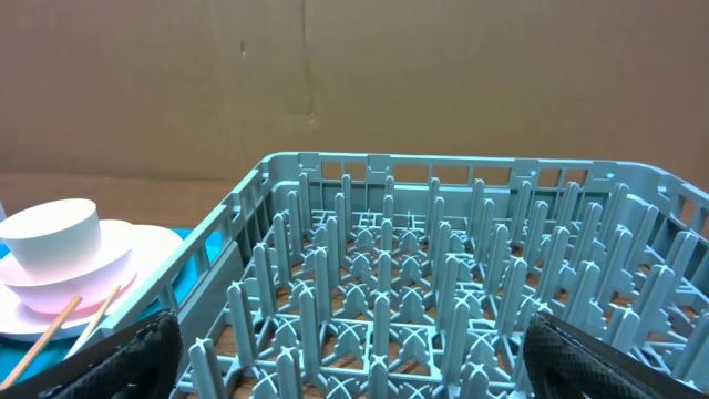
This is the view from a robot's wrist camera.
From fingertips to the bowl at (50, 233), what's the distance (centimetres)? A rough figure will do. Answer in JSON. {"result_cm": 35}
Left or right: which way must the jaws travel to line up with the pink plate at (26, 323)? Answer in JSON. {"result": "left"}
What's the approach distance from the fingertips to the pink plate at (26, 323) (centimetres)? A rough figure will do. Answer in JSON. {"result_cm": 16}
